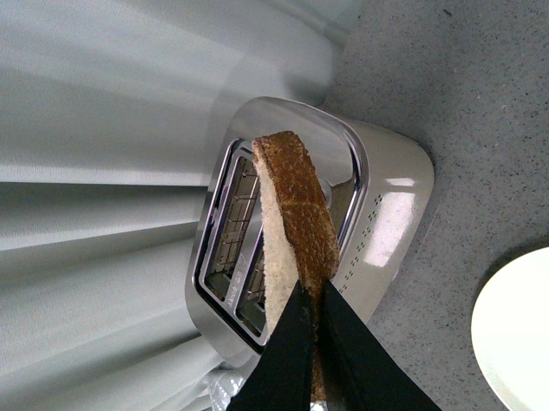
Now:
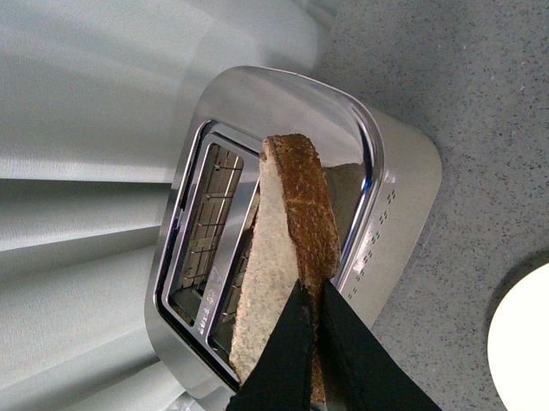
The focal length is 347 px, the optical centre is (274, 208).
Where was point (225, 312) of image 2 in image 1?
[249, 291]
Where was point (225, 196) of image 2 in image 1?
[251, 197]
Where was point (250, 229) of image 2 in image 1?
hidden
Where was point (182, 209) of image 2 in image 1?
[216, 208]
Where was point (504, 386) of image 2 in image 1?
[485, 361]
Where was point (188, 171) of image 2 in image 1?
[221, 178]
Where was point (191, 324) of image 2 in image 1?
[222, 300]
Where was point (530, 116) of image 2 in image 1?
[509, 131]
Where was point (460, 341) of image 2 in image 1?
[451, 324]
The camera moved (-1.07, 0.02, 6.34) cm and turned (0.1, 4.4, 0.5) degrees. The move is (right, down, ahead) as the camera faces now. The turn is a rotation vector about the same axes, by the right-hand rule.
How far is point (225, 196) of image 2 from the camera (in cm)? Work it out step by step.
Same point in image 1: (251, 197)
Lens distortion: small
With the camera's turn undone = (251, 197) rotated by (-0.1, -4.4, -0.5) degrees = (224, 198)
Parallax in y = 198 - 196 = 2 px, too small to triangulate
Depth ≈ 27.2 cm
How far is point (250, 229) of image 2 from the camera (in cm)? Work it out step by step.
Same point in image 1: hidden, so can't triangulate
Depth ≈ 22.8 cm
